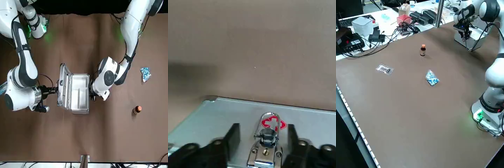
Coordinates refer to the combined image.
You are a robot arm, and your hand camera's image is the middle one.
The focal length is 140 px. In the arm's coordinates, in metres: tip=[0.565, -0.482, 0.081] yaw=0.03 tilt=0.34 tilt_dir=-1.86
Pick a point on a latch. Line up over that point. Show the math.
Latch: at (267, 134)
Where the gripper would land: (263, 129)
Offset right in the picture ≈ 0.006 m
Offset up in the picture ≈ 0.009 m, after correcting for the viewing angle (in raw pixels, the point is below the landing spot)
Picture right, in the arm's axes = (cos(yaw), sin(yaw)) = (cos(0.03), sin(0.03)) = (1.000, 0.030)
Picture up, in the arm's axes = (-sin(yaw), cos(yaw)) = (-0.030, 1.000)
Move = offset right * picture right + offset up * picture up = 0.006 * (1.000, 0.030) + 0.009 * (-0.030, 1.000) = (0.006, 0.009) m
New position = tip + move = (0.565, -0.482) + (0.006, 0.009) = (0.571, -0.473) m
Length of the move = sqrt(0.006^2 + 0.009^2) = 0.011 m
Lined up before moving (within 0.02 m)? 0.011 < 0.02, so yes
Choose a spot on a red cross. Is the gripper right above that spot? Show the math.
Red cross: at (273, 123)
Where the gripper would land: (263, 129)
Offset right in the picture ≈ 0.008 m
Offset up in the picture ≈ -0.007 m, after correcting for the viewing angle (in raw pixels, the point is above the landing spot)
Picture right, in the arm's axes = (cos(yaw), sin(yaw)) = (cos(0.03), sin(0.03)) = (1.000, 0.030)
Picture up, in the arm's axes = (-sin(yaw), cos(yaw)) = (-0.030, 1.000)
Move = offset right * picture right + offset up * picture up = 0.008 * (1.000, 0.030) + (-0.007) * (-0.030, 1.000) = (0.008, -0.007) m
New position = tip + move = (0.565, -0.482) + (0.008, -0.007) = (0.573, -0.489) m
Length of the move = sqrt(0.008^2 + (-0.007)^2) = 0.011 m
Lined up (within 0.02 m)? 0.011 < 0.02, so yes
